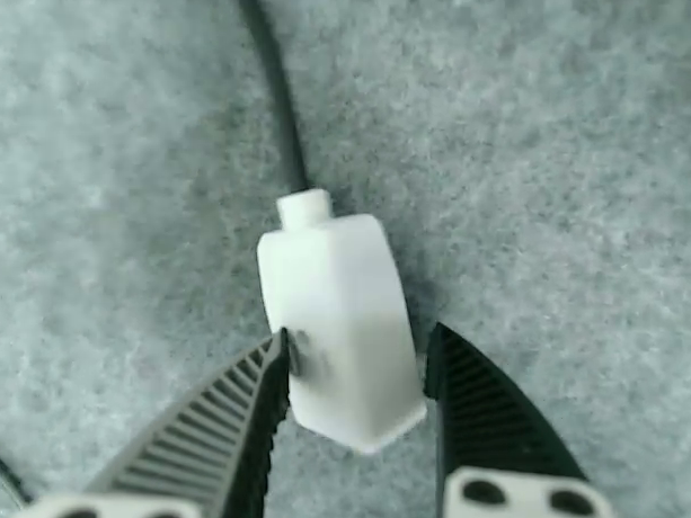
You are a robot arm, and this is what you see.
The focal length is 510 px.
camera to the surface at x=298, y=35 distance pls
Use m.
0.114m

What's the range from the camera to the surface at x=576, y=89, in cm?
11.1cm

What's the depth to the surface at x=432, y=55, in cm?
11.2cm

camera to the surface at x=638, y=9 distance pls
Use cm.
10.4cm

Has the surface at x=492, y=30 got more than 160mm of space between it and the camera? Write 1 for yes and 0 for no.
0

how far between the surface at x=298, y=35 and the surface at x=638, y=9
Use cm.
7.0cm

